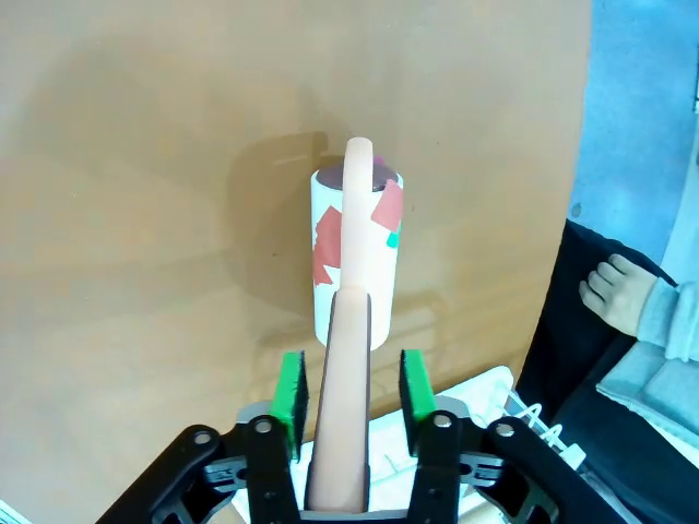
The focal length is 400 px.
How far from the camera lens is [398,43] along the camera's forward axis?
18.5 cm

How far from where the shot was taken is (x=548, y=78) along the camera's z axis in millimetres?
233

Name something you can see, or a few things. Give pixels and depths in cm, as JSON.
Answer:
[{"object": "lint roller", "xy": [355, 251], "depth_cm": 15.5}]

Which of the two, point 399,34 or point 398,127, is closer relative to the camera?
point 399,34

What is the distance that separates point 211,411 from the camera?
266mm

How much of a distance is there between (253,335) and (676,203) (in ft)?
10.791

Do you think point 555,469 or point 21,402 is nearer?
point 555,469

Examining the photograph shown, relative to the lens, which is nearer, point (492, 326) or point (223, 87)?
point (223, 87)

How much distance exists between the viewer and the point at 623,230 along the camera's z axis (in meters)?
1.991

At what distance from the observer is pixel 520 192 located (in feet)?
0.907

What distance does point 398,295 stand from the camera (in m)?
0.279

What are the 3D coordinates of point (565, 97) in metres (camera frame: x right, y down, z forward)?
(0.162, -0.128, 0.247)

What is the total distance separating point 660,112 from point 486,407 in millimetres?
2307

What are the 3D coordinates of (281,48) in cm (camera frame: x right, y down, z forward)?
(-3.2, -10.3, 16.5)

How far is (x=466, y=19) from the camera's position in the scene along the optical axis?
0.190 meters

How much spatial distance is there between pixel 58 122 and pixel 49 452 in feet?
0.827

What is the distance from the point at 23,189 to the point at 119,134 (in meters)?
0.058

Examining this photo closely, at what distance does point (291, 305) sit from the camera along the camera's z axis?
24.6 cm
